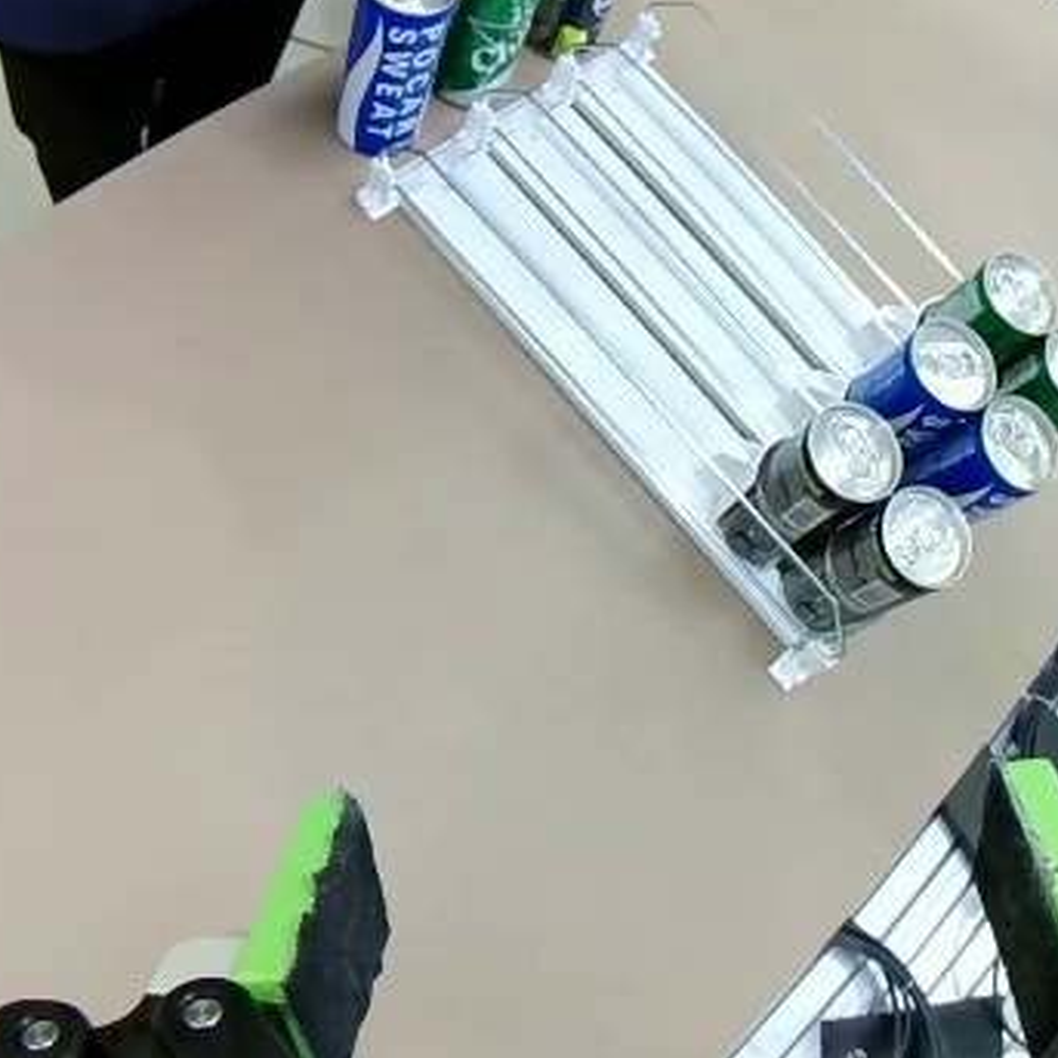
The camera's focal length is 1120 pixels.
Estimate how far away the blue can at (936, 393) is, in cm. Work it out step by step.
Real span ≈ 5.2 cm
Edges: (897, 348), (963, 425)
Apparent span = √((963 - 897)² + (425 - 348)²) = 101 px
Depth = focal length · real span / apparent span = 1120 · 5.2 / 101 = 57.7 cm
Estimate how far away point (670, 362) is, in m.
0.66
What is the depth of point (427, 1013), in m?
0.51
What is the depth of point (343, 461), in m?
0.58
